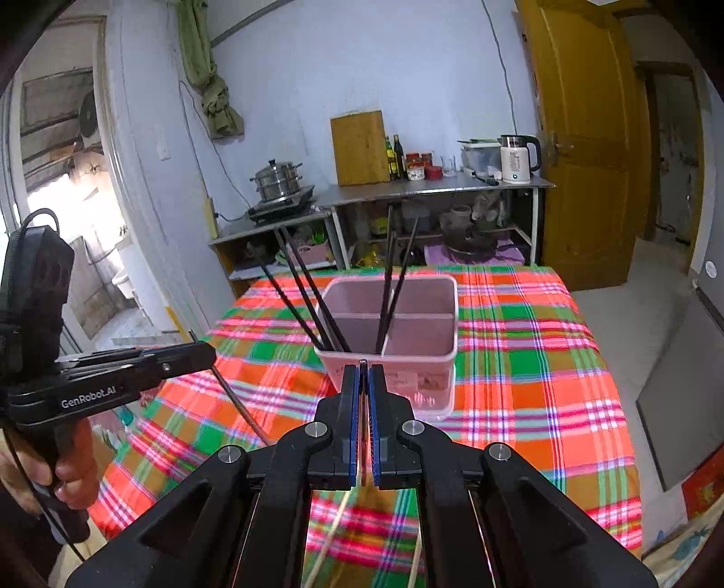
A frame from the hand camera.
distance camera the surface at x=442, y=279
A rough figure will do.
30 centimetres
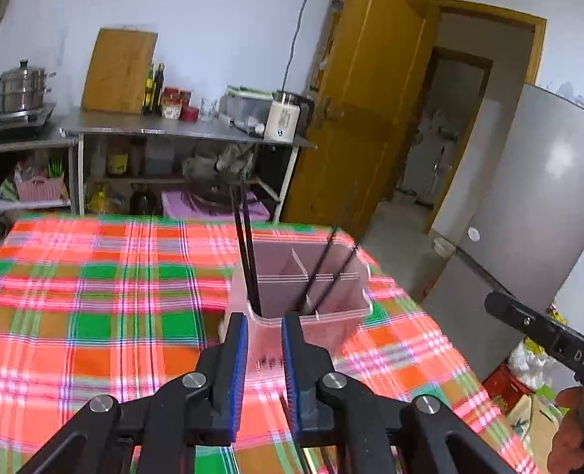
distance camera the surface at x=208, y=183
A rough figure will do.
153 centimetres
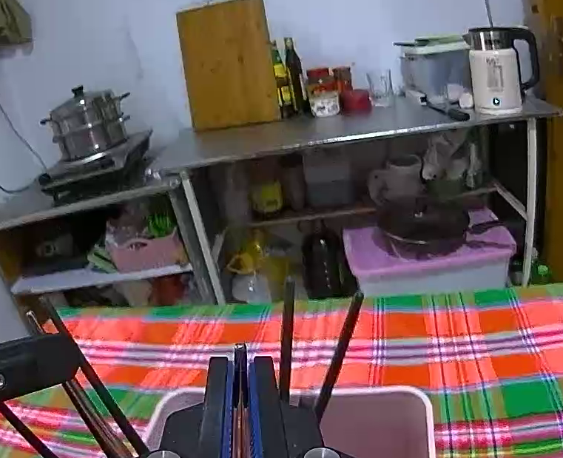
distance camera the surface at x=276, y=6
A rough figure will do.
146 centimetres
